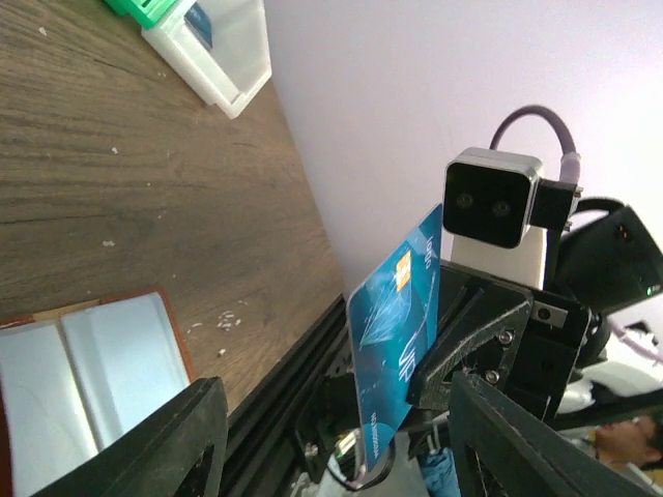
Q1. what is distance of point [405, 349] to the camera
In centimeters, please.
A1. about 13.8 cm

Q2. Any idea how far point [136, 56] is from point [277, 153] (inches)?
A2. about 10.8 in

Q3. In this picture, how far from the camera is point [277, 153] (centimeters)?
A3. about 61.7 cm

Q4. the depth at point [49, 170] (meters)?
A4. about 0.244 m

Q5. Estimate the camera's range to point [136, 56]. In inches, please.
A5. about 14.2 in

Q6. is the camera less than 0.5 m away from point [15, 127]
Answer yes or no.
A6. yes

